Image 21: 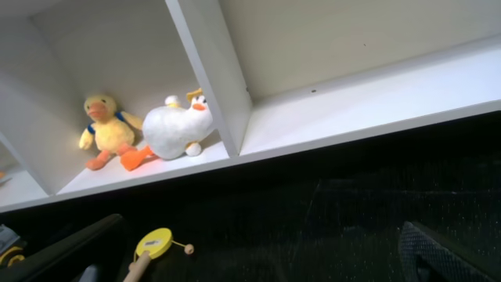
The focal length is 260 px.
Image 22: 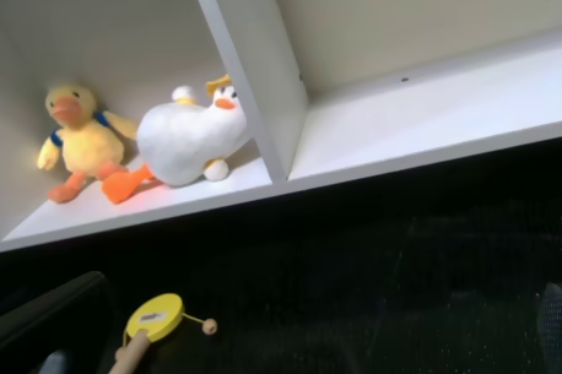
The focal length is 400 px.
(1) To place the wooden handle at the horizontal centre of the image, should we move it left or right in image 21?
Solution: right
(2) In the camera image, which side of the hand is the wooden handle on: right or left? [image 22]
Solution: left
